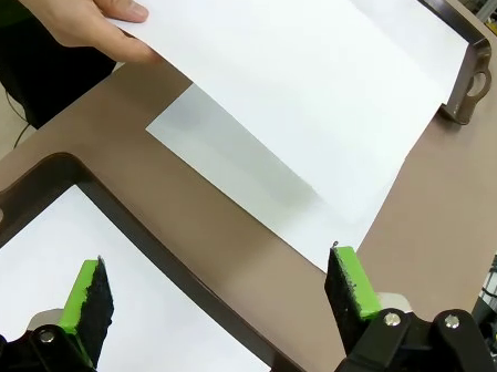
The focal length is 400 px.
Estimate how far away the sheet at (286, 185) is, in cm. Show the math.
True span ≈ 30.4 cm
Opposite edges: (157, 118), (369, 229)
Apparent span = √((369 - 157)² + (229 - 118)²) = 239 px
Depth = focal length · true span / apparent span = 400 · 30.4 / 239 = 50.9 cm
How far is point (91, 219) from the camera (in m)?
0.419
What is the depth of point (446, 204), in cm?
50.5
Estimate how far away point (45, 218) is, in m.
0.411
